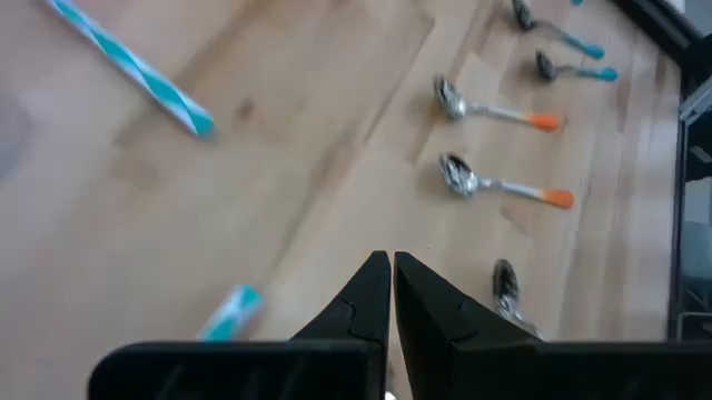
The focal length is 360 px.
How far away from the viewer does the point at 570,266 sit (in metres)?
0.330

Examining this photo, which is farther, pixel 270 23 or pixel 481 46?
pixel 481 46

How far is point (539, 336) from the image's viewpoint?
0.292m

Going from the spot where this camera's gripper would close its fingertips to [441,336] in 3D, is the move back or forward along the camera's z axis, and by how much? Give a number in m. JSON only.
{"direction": "back", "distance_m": 0.046}

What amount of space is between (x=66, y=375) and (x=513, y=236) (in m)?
0.312

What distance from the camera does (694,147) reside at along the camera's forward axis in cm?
49.4

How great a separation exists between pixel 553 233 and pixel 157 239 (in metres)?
0.321

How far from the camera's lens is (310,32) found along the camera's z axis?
0.930ft

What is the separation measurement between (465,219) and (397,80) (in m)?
0.130

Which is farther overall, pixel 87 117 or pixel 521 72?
pixel 521 72

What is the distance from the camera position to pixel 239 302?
0.203 metres

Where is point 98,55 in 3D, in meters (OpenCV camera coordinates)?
(-0.157, -0.090, 0.215)

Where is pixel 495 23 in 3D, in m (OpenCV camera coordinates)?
(0.146, -0.193, 0.384)

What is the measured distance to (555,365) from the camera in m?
0.035

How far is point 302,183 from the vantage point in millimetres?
246

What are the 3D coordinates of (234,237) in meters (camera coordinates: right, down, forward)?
(-0.076, 0.021, 0.219)

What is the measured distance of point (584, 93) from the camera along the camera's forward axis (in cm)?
41.7

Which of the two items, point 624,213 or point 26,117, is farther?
point 624,213

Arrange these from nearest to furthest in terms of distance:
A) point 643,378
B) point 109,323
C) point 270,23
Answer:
point 643,378 < point 109,323 < point 270,23

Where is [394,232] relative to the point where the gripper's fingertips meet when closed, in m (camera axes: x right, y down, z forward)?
(0.016, 0.003, 0.155)

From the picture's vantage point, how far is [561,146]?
1.224 feet

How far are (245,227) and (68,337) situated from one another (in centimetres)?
10.1

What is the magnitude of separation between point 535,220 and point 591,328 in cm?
10.7

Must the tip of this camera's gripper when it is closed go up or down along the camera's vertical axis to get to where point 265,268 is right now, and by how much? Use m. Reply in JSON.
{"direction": "down", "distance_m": 0.021}

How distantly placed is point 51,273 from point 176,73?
13.5 cm

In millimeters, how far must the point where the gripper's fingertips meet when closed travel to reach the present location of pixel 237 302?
127

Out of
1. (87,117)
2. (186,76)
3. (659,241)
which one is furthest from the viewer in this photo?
(659,241)
